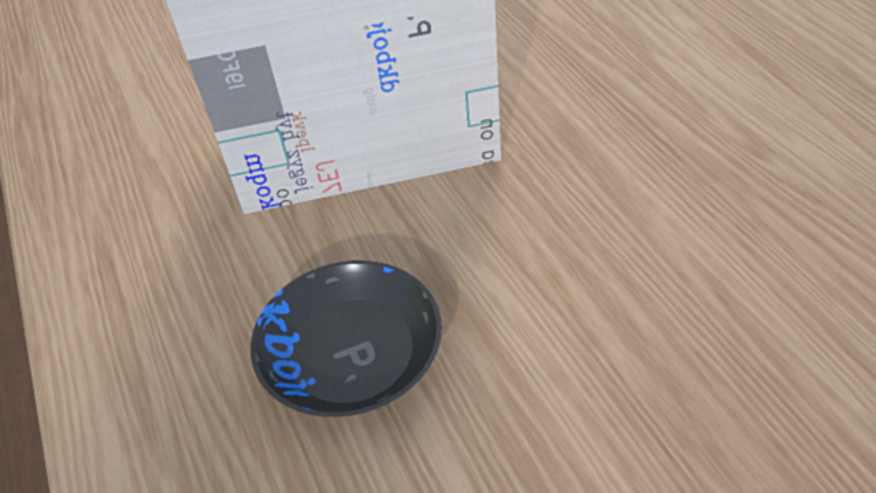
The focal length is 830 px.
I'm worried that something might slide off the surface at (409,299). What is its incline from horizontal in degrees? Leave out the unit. 44
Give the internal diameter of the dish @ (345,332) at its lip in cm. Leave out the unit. 6.2
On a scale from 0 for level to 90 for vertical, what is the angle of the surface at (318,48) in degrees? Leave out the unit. 90
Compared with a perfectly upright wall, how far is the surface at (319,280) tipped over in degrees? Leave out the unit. 43
